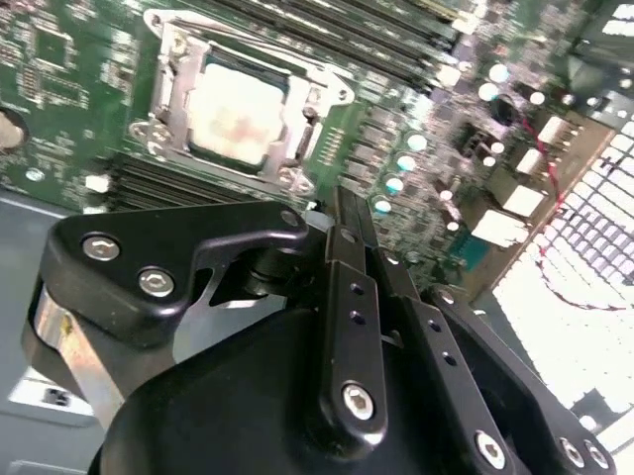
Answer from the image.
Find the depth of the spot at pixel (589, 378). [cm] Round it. Around 15 cm.
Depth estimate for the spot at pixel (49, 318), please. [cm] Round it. Somewhere near 7 cm.
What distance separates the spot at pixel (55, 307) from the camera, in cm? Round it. About 7 cm from the camera.
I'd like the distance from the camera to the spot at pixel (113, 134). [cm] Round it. That's 21 cm.
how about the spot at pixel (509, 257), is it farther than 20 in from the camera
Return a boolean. False
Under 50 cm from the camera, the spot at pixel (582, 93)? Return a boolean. True
